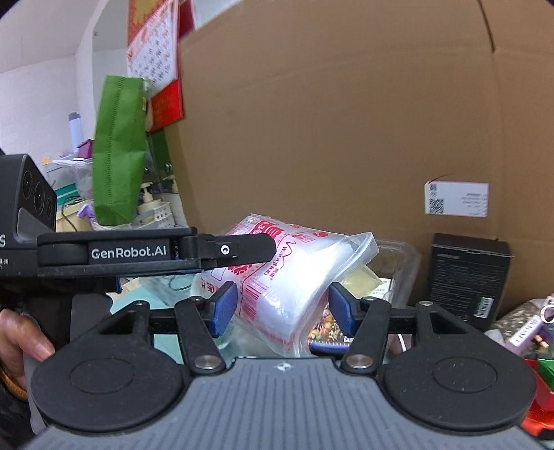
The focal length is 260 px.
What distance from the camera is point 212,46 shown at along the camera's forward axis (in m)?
0.383

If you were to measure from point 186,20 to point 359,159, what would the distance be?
0.512 meters

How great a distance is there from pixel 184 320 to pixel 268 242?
7.7 cm

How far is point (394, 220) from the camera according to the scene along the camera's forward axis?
0.318 meters

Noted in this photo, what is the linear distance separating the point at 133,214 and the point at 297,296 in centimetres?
60.0

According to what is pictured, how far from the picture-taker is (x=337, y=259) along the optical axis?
142 mm

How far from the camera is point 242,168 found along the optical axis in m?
0.455

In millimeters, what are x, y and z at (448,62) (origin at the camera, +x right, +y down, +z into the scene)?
(180, -181, 196)

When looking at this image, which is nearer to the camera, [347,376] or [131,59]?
[347,376]

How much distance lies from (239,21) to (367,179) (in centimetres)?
34.1

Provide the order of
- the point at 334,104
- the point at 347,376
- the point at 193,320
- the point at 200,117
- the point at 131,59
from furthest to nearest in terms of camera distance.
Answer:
the point at 131,59, the point at 200,117, the point at 334,104, the point at 193,320, the point at 347,376

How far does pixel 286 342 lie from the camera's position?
12.7cm

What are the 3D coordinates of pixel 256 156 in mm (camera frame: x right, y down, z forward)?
(-47, -120, 424)

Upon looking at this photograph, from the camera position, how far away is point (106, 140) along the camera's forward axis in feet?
1.580

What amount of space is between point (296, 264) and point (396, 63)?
260 millimetres

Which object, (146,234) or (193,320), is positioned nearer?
(193,320)

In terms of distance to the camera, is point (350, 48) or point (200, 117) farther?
point (200, 117)

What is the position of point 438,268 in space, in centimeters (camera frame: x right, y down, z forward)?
(17.7, 4.7, 25.6)

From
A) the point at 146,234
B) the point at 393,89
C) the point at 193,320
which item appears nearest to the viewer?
the point at 193,320

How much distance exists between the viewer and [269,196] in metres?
0.440

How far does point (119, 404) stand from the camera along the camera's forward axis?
3.5 centimetres

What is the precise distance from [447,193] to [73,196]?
115.8cm

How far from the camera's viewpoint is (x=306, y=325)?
131mm
